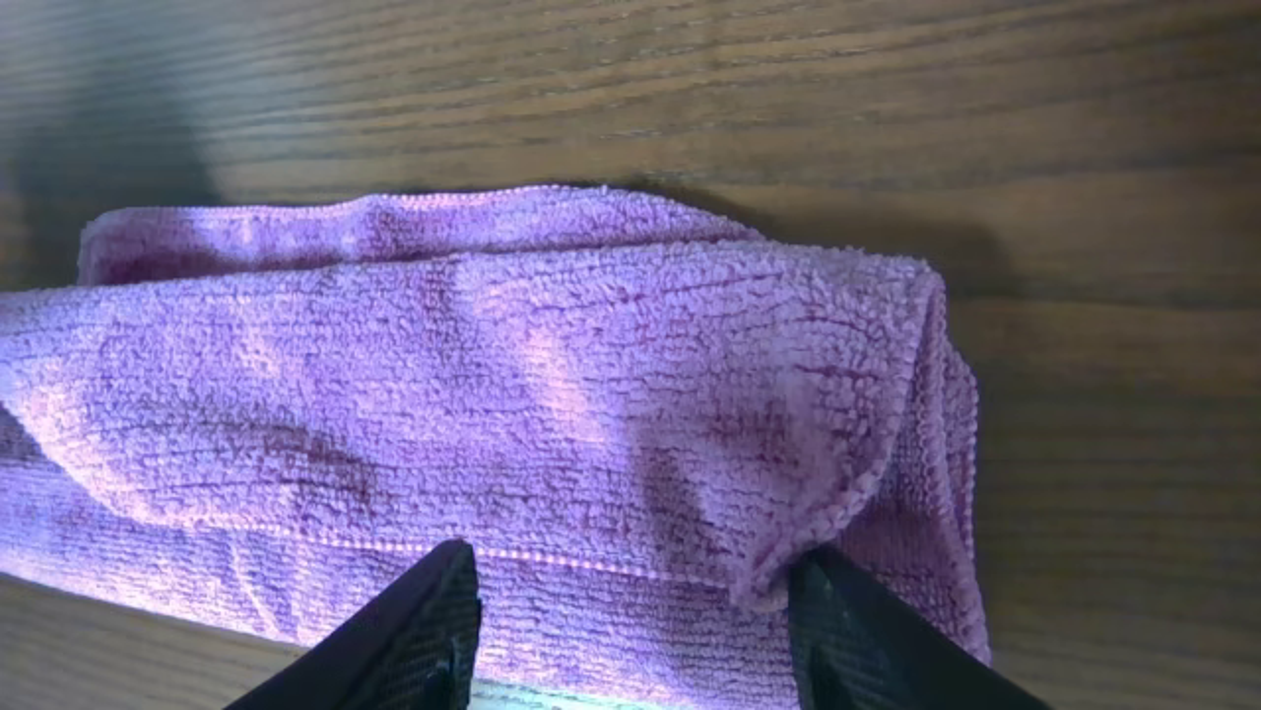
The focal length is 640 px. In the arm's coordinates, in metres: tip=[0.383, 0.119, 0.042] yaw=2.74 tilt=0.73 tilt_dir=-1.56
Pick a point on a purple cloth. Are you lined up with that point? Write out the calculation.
Purple cloth: at (548, 373)
Spot straight below the gripper: (672, 570)
Gap right in the picture ~ -0.026 m
Gap up in the picture ~ 0.038 m
Picture right, in the arm's axes = (cos(yaw), sin(yaw)) = (cos(2.74), sin(2.74)) = (-0.920, 0.391)
Picture up, in the arm's axes = (-sin(yaw), cos(yaw)) = (-0.391, -0.920)
Move = gap right * picture right + gap up * picture up = -0.026 * (-0.920, 0.391) + 0.038 * (-0.391, -0.920) = (0.009, -0.045) m
New position = tip + move = (0.383, 0.119) + (0.009, -0.045) = (0.392, 0.074) m
Distance to move = sqrt(0.009**2 + (-0.045)**2) = 0.046 m
Lined up (within 0.02 m)? 0.046 >= 0.02, so no
